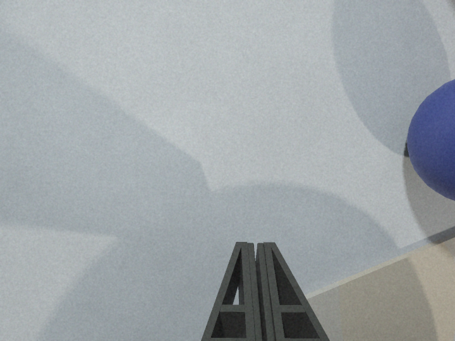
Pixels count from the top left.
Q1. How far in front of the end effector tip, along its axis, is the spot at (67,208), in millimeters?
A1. 6 millimeters

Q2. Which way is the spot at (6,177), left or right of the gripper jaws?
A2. Left

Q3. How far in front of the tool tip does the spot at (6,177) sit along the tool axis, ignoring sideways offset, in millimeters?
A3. 7 millimeters

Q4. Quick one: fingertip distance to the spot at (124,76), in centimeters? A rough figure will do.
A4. 6 centimeters

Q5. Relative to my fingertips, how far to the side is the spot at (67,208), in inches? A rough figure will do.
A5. Left 2 inches

